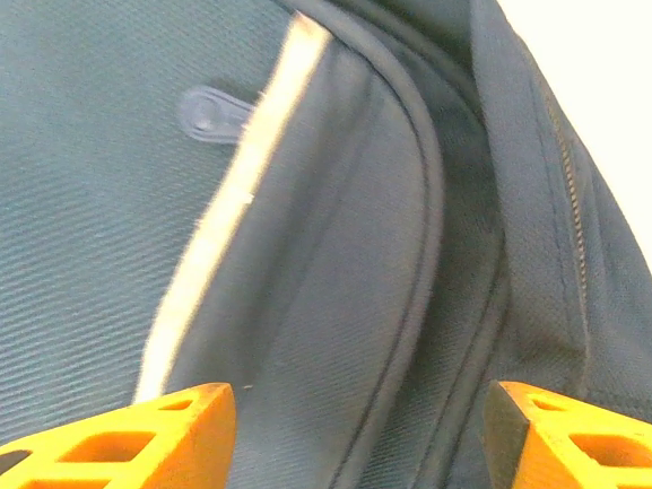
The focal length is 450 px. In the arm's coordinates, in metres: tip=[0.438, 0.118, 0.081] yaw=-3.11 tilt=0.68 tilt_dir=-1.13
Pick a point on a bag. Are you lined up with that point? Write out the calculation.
Bag: at (339, 258)
Spot straight below the gripper: (391, 385)
Gap right in the picture ~ -0.012 m
Gap up in the picture ~ 0.033 m
Picture right, in the arm's axes = (cos(yaw), sin(yaw)) = (cos(-3.11), sin(-3.11)) = (-1.000, -0.032)
Picture up, in the arm's axes = (-sin(yaw), cos(yaw)) = (0.032, -1.000)
Move = gap right * picture right + gap up * picture up = -0.012 * (-1.000, -0.032) + 0.033 * (0.032, -1.000) = (0.013, -0.033) m
New position = tip + move = (0.438, 0.118) + (0.013, -0.033) = (0.451, 0.085) m
Length of the move = sqrt(0.013**2 + (-0.033)**2) = 0.035 m
Lined up (within 0.02 m)? 0.035 >= 0.02, so no
